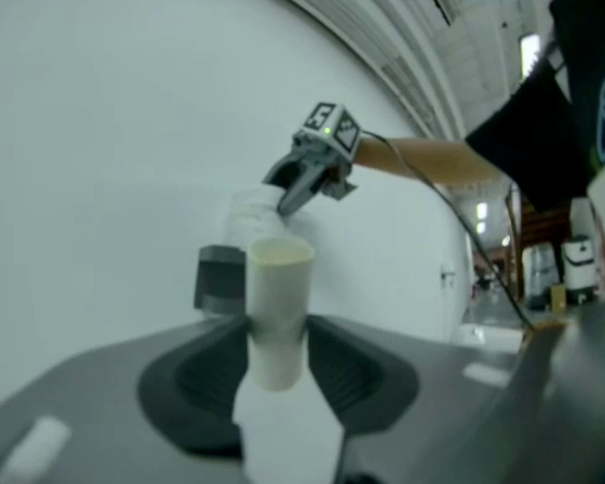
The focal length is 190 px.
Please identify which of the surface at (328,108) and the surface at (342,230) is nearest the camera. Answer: the surface at (328,108)
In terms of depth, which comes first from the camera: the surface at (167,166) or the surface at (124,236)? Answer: the surface at (124,236)
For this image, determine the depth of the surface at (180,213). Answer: around 0.267 meters
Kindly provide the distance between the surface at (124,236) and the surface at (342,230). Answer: around 0.502 meters
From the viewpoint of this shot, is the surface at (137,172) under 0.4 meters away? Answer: yes
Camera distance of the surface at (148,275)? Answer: around 0.226 meters
